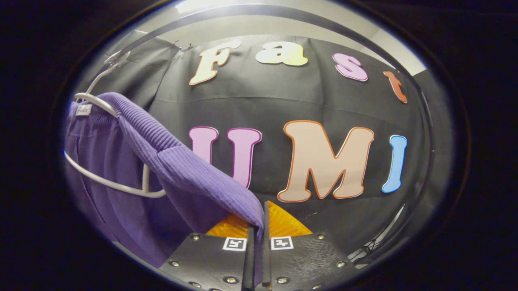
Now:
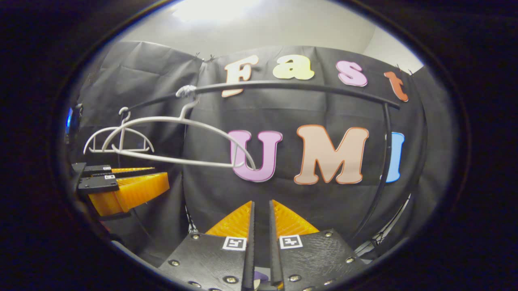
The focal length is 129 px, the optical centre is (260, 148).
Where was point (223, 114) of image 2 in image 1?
[187, 106]
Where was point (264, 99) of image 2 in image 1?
[240, 86]
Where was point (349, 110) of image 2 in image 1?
[350, 106]
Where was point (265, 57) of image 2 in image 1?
[249, 43]
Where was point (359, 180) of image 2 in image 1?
[360, 193]
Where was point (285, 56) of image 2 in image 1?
[274, 42]
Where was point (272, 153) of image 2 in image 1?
[246, 158]
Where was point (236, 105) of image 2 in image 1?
[204, 94]
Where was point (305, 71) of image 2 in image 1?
[296, 57]
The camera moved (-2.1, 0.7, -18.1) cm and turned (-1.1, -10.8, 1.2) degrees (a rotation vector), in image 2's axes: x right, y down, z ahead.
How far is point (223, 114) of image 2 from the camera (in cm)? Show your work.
Match in image 1: (187, 106)
Lens distortion: too large to triangulate
Depth ~ 72.5 cm
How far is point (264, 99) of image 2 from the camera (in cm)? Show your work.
Match in image 1: (240, 86)
Lens distortion: too large to triangulate
Depth ~ 63.1 cm
